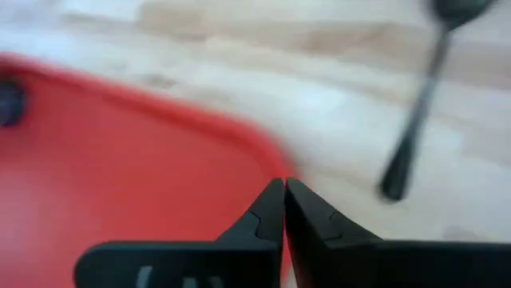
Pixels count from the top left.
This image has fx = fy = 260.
how much sideways and how much vertical for the gripper to target the spoon at pixel (455,12)
Options: 11.2 centimetres to the right / 7.8 centimetres up | 11.2 centimetres to the left / 7.8 centimetres down | 11.2 centimetres to the right / 7.8 centimetres down | 11.2 centimetres to the left / 7.8 centimetres up
11.2 centimetres to the right / 7.8 centimetres up
